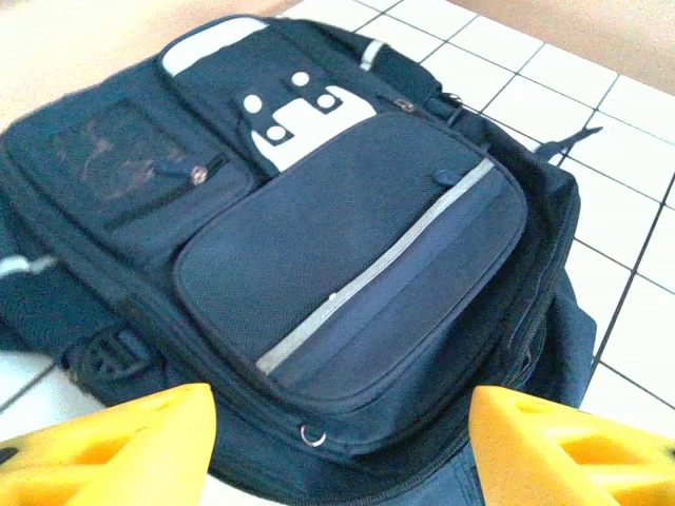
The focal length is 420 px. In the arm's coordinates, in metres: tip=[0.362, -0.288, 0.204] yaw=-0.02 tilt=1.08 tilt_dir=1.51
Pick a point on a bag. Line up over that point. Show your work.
Bag: at (268, 216)
Where the gripper would land: (319, 487)
Gap right in the picture ≈ -0.040 m
Gap up in the picture ≈ 0.164 m
Picture right, in the arm's axes = (cos(yaw), sin(yaw)) = (cos(-0.02), sin(-0.02)) = (1.000, -0.020)
Picture up, in the arm's axes = (-sin(yaw), cos(yaw)) = (0.020, 1.000)
Move = gap right × picture right + gap up × picture up = -0.040 × (1.000, -0.020) + 0.164 × (0.020, 1.000) = (-0.037, 0.165) m
Target = tip + move = (0.362, -0.288) + (-0.037, 0.165) = (0.325, -0.123) m
Length of the move = √((-0.037)² + 0.165²) = 0.169 m
Lined up before the move (within 0.02 m)? 0.169 ≥ 0.02, so no
